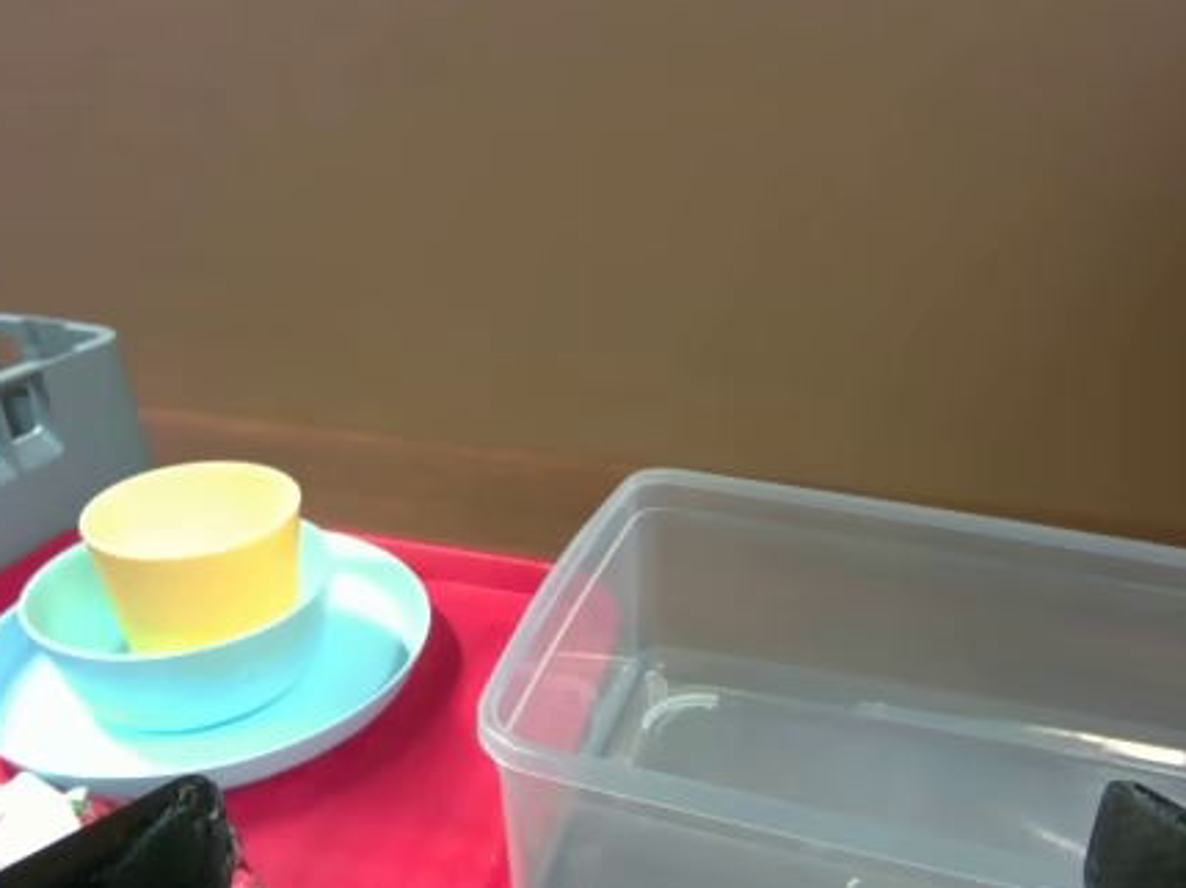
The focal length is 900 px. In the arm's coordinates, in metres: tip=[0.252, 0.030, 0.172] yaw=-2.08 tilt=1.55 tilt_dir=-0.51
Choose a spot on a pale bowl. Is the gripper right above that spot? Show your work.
Pale bowl: pixel (172, 663)
Where the gripper would land: below the image
Offset right in the image ≈ -0.166 m
Offset up in the image ≈ 0.189 m
Image right, in the arm's axes = (cos(yaw), sin(yaw)) = (cos(-2.08), sin(-2.08)) = (-0.487, -0.873)
Image up, in the arm's axes = (-sin(yaw), cos(yaw)) = (0.873, -0.487)
Move = offset right * image right + offset up * image up = -0.166 * (-0.487, -0.873) + 0.189 * (0.873, -0.487) = (0.246, 0.053) m
Goal = tip + move = (0.252, 0.030) + (0.246, 0.053) = (0.498, 0.083) m
Length of the move = sqrt(0.246^2 + 0.053^2) = 0.252 m
Lined up (within 0.02 m)? 0.252 >= 0.02, so no
